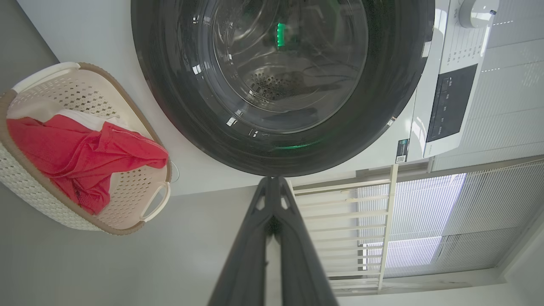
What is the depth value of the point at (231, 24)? 38.8 centimeters
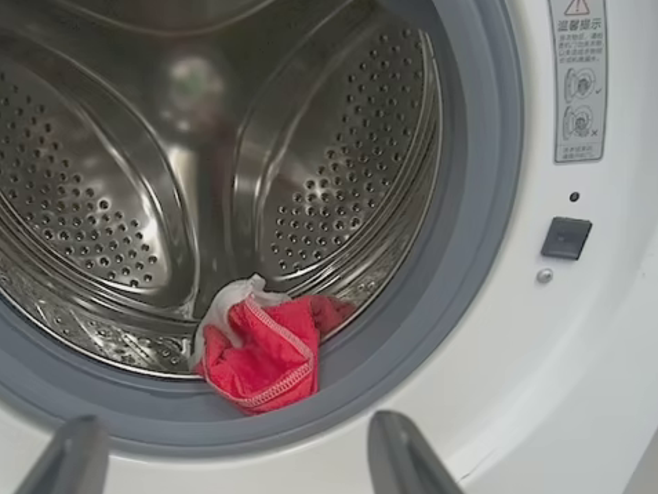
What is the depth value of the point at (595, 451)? 41.5 centimeters
